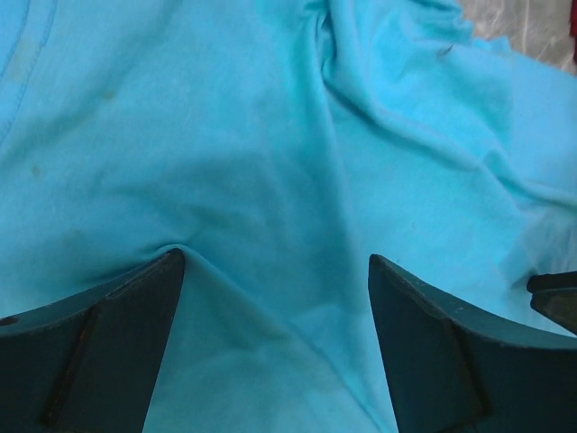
Straight-line distance, the surface at (91, 87) to the surface at (319, 324): 15 cm.
The real-world distance between the surface at (222, 167) and the surface at (260, 339) is approximately 8 cm.
Relative to the camera, the surface at (91, 87) sits at a depth of 13 cm.
A straight line from the surface at (271, 74) to the surface at (37, 104) would be 10 cm long.
